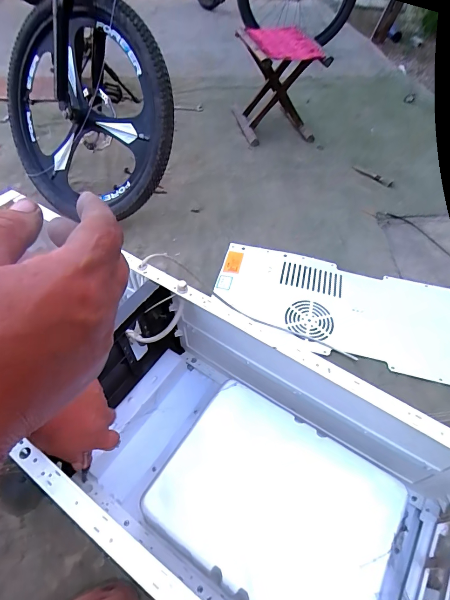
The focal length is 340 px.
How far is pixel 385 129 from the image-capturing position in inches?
50.47

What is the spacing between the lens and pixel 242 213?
1041 mm

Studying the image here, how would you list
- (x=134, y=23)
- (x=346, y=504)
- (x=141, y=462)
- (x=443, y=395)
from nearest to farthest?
(x=346, y=504) < (x=141, y=462) < (x=443, y=395) < (x=134, y=23)

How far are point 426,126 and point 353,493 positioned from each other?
1330 mm

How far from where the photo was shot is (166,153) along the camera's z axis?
32.66 inches

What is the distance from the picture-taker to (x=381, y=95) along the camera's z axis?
1430 mm

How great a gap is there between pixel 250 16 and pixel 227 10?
0.939ft

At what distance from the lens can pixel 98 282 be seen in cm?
15.9

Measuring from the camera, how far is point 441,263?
930 millimetres

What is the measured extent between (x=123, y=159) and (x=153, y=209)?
0.191m

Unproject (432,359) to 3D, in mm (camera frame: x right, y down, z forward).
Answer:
(459, 132, 758)

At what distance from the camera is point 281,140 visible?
1.220m

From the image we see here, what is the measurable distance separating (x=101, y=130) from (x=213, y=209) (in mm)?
370

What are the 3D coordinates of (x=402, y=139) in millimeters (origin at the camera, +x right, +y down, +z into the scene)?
(641, -581, 1239)

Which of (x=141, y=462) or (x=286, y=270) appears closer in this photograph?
(x=141, y=462)

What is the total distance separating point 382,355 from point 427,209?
0.562 metres

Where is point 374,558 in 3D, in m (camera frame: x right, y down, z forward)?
(0.176, 0.304, 0.403)

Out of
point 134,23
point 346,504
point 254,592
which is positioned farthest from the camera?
point 134,23

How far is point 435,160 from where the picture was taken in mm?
1152

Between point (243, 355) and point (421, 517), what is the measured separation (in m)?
0.359

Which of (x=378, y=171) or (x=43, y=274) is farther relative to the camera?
(x=378, y=171)

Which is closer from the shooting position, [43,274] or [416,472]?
[43,274]

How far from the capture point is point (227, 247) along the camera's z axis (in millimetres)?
954
